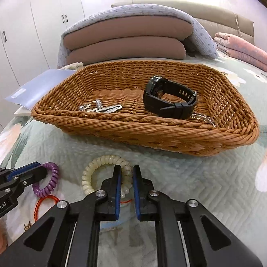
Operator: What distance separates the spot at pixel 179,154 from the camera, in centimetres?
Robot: I'd say 14.2 cm.
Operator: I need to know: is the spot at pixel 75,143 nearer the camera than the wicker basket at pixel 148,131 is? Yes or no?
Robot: no
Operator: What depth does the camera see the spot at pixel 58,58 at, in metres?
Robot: The spot at pixel 58,58 sits about 0.553 m away.
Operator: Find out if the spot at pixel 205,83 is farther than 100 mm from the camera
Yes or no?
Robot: yes
